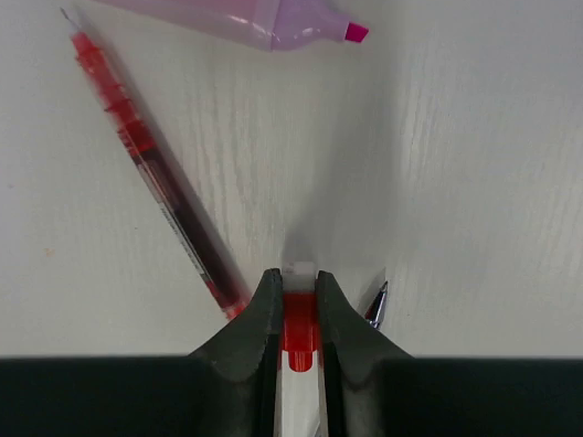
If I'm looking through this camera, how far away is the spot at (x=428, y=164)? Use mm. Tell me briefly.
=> Around 141 millimeters.
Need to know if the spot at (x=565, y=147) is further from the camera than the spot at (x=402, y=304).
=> no
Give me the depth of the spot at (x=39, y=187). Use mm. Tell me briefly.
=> 160 millimeters from the camera.
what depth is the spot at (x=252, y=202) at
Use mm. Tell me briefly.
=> Depth: 152 millimeters.
